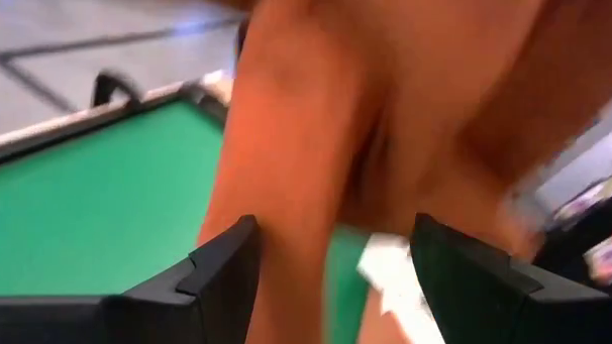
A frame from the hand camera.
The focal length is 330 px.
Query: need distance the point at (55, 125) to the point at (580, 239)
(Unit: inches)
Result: 32.7 inches
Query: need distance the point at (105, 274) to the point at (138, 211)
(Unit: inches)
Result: 3.8 inches
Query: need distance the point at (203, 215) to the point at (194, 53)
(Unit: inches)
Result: 95.7 inches
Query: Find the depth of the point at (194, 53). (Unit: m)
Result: 2.571 meters
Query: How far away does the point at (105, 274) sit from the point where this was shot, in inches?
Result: 14.0 inches
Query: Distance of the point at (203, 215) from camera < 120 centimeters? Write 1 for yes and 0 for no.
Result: 1
